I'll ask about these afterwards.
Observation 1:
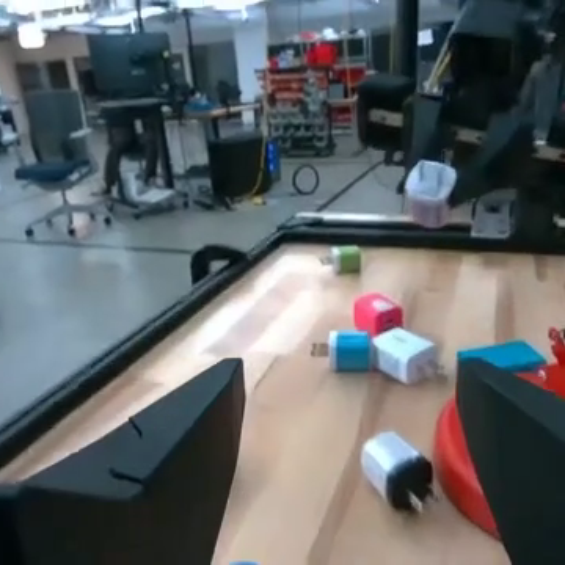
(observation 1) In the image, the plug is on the right.
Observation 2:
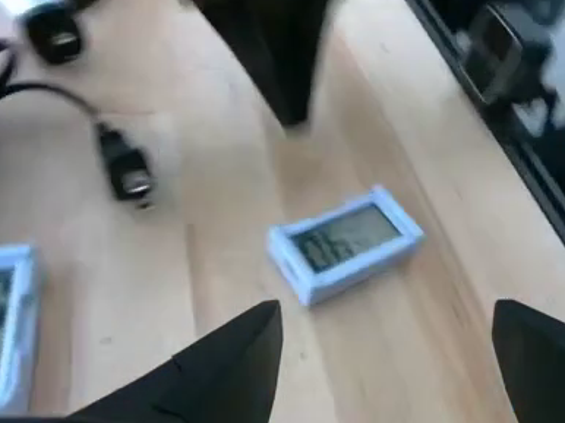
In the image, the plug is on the left.
